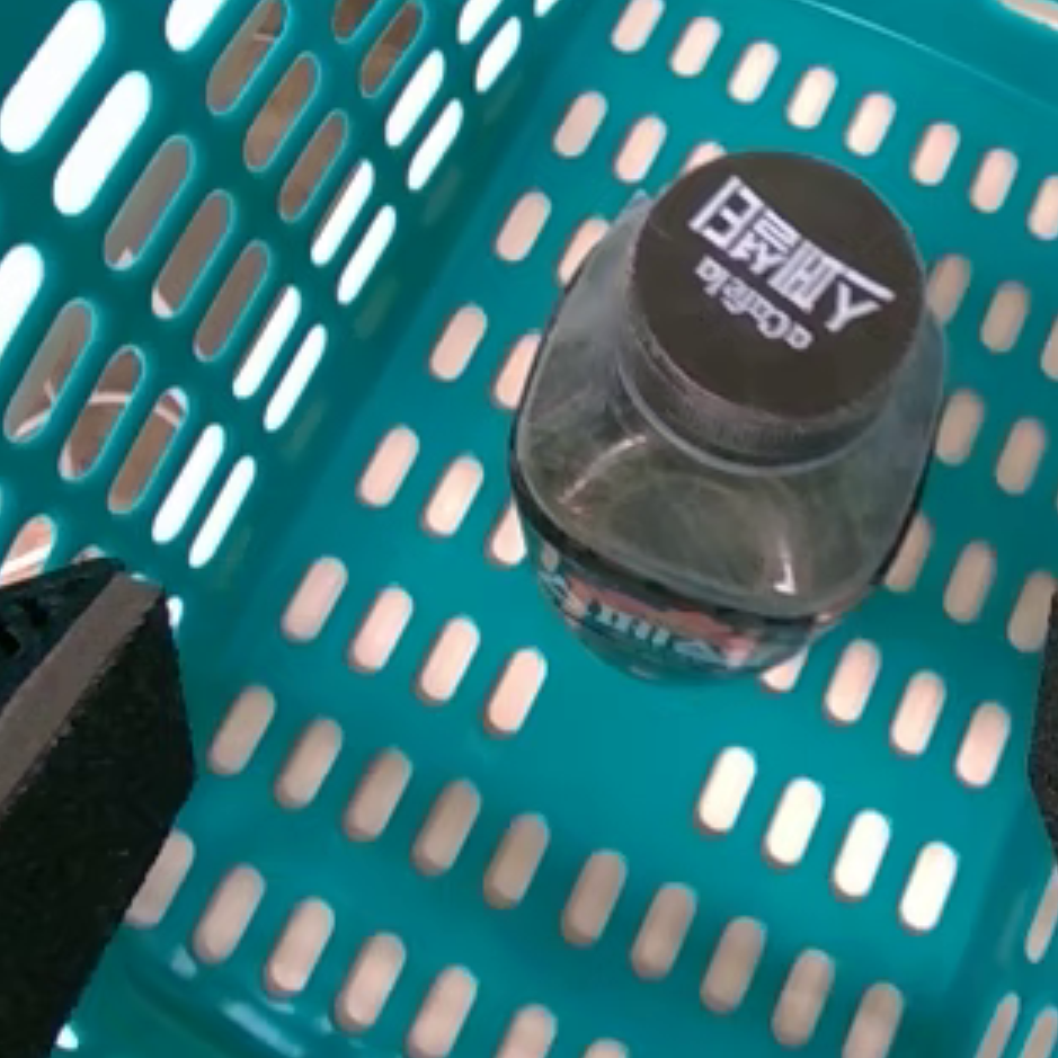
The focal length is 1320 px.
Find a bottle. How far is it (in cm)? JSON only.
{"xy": [741, 366], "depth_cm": 16.7}
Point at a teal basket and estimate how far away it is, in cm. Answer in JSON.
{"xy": [140, 89], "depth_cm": 21.9}
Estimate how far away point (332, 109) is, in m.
0.271
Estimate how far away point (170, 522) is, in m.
0.277
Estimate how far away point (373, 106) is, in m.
0.286
